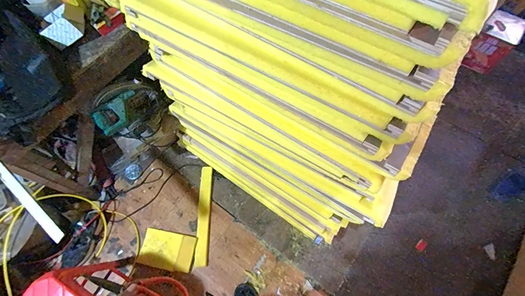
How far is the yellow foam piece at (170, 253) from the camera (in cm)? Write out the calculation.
Opposite edges: (141, 246), (193, 256)
Real span ≈ 26.3 cm
Span in pixels = sqrt((193 - 141)^2 + (256 - 246)^2) = 53 px
Focal length ≈ 270 px
Distance from the camera = focal length * real span / span in pixels = 270 * 26.3 / 53 = 134.0 cm
